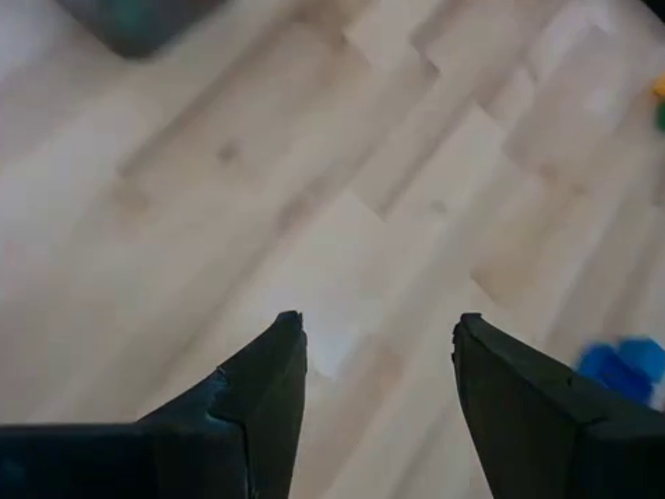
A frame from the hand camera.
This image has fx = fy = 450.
larger camera distance point [528, 94] or point [150, 135]: Point [528, 94]
larger camera distance point [547, 160] or point [452, 410]: Point [547, 160]
larger camera distance point [570, 196] or point [85, 243]: Point [570, 196]
